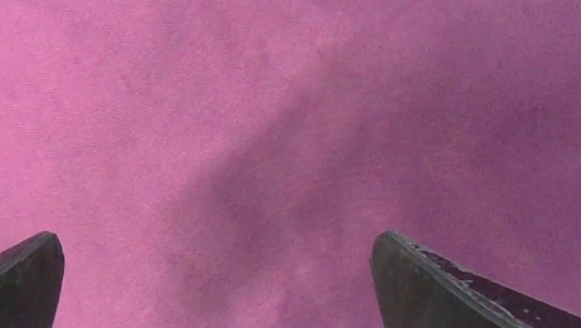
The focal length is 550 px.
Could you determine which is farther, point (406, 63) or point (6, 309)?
point (406, 63)

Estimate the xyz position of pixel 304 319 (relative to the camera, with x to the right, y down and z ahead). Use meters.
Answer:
(0.005, 0.058, 0.203)

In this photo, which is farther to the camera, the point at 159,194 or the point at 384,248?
the point at 159,194

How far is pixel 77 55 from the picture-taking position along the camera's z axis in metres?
0.221

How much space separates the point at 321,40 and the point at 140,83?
74 millimetres

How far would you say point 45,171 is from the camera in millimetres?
221

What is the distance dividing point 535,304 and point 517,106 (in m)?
0.112

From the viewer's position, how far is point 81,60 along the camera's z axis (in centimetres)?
22.1

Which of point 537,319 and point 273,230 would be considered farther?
point 273,230

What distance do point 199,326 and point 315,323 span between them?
0.045 meters

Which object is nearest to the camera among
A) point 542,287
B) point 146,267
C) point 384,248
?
point 384,248

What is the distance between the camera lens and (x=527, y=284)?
193mm

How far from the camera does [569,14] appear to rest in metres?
0.195

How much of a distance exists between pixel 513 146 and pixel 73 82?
17.1 centimetres

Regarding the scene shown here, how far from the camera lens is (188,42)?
214 mm

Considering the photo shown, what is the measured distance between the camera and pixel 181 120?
0.213 meters

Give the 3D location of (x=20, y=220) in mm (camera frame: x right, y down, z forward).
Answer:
(-117, 25, 222)

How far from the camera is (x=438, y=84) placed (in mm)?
200

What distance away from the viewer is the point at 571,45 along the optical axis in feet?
0.637

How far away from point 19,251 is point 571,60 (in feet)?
0.593

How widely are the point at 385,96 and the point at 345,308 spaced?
0.257 feet

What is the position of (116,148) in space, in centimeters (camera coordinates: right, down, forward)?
(-7.2, -0.6, 21.7)

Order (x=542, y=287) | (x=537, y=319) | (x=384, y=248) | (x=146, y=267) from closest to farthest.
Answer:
(x=537, y=319)
(x=384, y=248)
(x=542, y=287)
(x=146, y=267)
